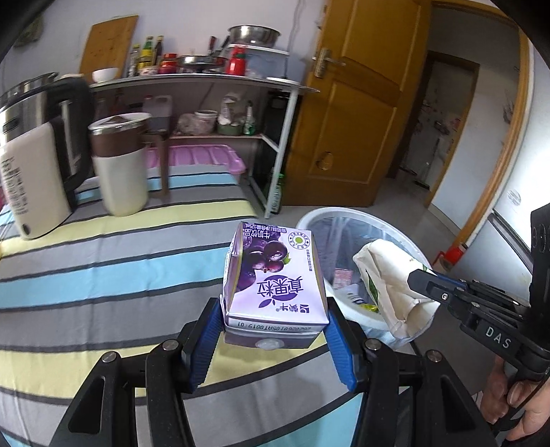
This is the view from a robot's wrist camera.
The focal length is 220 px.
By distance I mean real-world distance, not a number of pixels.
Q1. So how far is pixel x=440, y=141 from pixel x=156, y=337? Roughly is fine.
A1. Just about 4.1 meters.

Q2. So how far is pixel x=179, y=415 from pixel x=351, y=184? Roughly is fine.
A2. Just about 1.5 meters.

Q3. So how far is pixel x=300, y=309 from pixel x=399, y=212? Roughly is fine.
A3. Just about 2.1 meters.

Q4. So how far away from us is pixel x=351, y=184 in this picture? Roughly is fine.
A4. Approximately 1.4 meters.

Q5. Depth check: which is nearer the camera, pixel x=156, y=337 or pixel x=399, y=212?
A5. The nearer one is pixel x=156, y=337.

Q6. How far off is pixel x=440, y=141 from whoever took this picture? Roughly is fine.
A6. 2.7 meters from the camera.

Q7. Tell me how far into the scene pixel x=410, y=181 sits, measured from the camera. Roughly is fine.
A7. About 2.9 meters from the camera.

